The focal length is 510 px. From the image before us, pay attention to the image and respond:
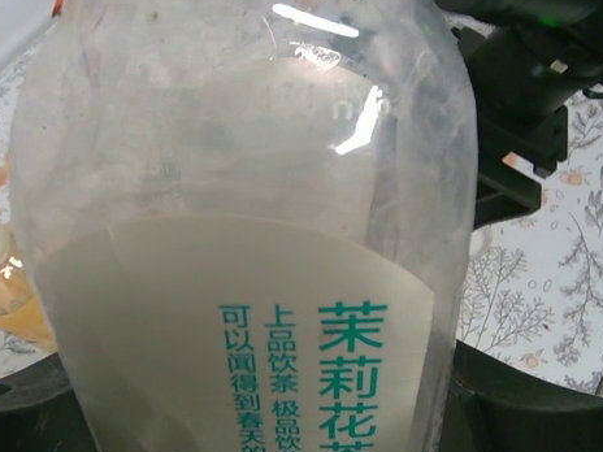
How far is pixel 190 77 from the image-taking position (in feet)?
0.175

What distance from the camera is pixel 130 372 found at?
6.6 cm

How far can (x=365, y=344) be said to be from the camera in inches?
2.50

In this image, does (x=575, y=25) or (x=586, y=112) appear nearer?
(x=575, y=25)

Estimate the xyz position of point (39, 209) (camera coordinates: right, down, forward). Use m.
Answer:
(-0.032, -0.002, 0.061)

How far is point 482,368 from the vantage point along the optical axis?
0.286 feet

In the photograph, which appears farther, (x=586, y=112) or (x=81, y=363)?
(x=586, y=112)

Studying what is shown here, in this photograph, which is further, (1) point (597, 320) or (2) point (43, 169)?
(1) point (597, 320)

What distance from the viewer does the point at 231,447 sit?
72mm

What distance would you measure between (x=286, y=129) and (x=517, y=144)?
0.273 m

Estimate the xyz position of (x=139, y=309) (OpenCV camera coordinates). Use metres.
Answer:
(-0.020, 0.010, 0.060)

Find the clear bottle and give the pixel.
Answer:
(251, 218)

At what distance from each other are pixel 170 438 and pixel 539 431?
1.89 inches

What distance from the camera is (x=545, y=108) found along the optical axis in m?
0.284

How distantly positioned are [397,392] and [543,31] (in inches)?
9.47

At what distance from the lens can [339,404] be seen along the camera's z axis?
0.068m

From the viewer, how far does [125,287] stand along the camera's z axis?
0.194ft
